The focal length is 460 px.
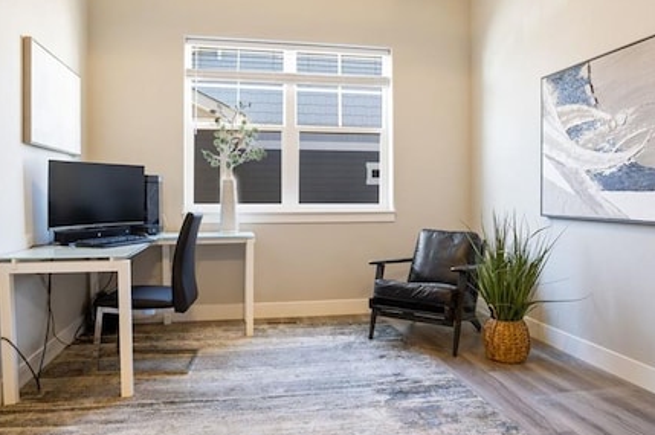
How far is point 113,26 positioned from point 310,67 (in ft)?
5.50

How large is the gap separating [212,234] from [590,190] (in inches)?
106

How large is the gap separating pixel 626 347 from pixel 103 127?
401 cm

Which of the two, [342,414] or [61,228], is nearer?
[342,414]

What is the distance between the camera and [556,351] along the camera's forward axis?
323 cm

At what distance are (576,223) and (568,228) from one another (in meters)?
0.08

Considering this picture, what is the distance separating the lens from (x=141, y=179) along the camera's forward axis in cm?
339

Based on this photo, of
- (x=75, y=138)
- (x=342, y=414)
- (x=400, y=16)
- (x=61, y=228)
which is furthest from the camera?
(x=400, y=16)

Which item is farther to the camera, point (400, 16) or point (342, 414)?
point (400, 16)

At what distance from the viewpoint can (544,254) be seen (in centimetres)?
318

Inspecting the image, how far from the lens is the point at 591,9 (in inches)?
113

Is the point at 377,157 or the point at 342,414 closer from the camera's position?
the point at 342,414

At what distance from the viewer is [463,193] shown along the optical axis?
443 centimetres

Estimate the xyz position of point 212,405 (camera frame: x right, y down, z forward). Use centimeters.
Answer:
(-59, 96, 242)

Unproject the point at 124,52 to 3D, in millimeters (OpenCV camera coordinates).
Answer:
(-1681, -1369, 3778)

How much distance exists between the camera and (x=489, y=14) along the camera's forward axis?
402 centimetres

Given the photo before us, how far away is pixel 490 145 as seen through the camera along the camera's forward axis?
4.08 metres

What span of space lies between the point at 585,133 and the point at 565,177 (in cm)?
33

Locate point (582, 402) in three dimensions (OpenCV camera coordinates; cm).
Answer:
(132, 95, 246)

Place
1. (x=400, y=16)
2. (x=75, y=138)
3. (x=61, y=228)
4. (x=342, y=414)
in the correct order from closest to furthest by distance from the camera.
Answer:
(x=342, y=414) → (x=61, y=228) → (x=75, y=138) → (x=400, y=16)

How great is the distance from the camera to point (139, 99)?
12.6 feet

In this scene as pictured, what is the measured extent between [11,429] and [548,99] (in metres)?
3.67

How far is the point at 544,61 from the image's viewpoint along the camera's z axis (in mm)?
3329
